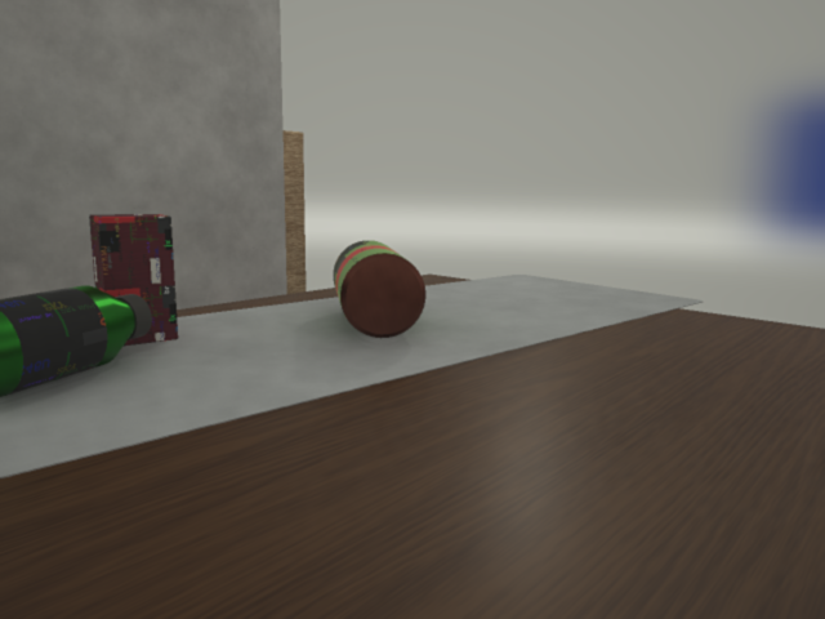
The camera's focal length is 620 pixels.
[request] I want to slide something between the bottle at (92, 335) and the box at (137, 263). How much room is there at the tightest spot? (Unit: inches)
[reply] 0.3 in.
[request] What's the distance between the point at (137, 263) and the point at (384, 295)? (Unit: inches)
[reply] 7.0 in.
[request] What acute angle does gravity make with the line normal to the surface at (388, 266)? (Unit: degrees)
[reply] 88°.
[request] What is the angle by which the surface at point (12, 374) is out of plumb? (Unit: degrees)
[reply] 21°.
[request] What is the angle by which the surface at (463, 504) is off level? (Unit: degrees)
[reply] 0°.
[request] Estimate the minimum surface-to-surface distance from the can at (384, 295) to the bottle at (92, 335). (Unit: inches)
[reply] 5.2 in.
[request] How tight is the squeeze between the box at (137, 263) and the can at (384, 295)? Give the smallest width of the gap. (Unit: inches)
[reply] 4.7 in.
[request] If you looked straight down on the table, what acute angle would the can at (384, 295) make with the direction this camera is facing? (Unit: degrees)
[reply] 10°.
